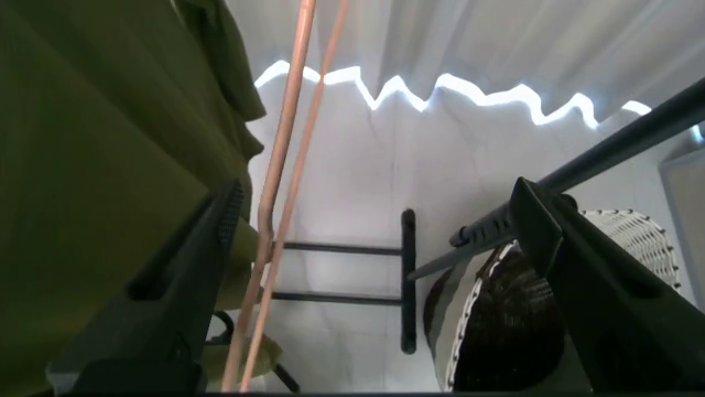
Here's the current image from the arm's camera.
**Which sits closer to the camera, the spot at pixel <456, 171> or the spot at pixel <435, 324>, in this frame?**
spot at pixel <435, 324>

**Please tell me the depth of the spot at pixel <474, 51> as seen from the camera. Answer in cm. Digits only.**
107.6

**If I'm looking through this camera, how far away is the spot at pixel <421, 196>, in cm? Digits only.**
113.7

**If I'm looking through this camera, how far away is the spot at pixel <423, 95>, in cm? Digits only.**
122.4

**Estimate the true distance between the spot at pixel <627, 93> and the spot at pixel <456, 171>. Answer in cm. Digits only.**
65.2

